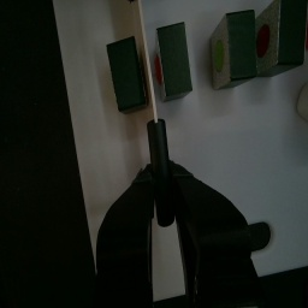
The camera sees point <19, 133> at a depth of 6.7 in.
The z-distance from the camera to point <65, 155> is 6.8 in.
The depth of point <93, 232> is 7.0 in.
